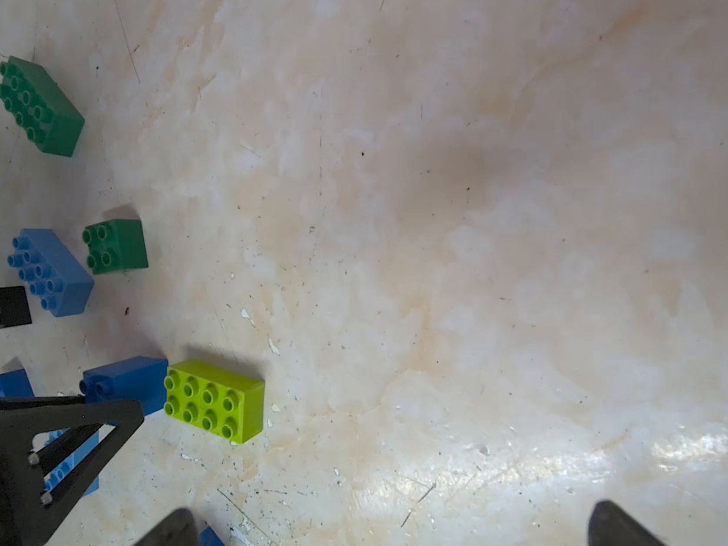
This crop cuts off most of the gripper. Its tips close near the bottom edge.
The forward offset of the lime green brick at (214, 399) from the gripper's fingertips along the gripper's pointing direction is 128 mm.
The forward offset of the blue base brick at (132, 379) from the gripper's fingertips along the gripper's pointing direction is 149 mm.
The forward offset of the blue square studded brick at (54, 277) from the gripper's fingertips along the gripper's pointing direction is 209 mm.
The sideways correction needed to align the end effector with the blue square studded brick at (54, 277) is 256 mm to the left.
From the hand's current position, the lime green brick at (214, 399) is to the left.
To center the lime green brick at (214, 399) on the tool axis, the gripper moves 110 mm to the left and 68 mm down.
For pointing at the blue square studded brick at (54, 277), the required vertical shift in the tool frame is down.
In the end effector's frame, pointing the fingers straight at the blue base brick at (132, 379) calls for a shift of 174 mm to the left and 71 mm down.
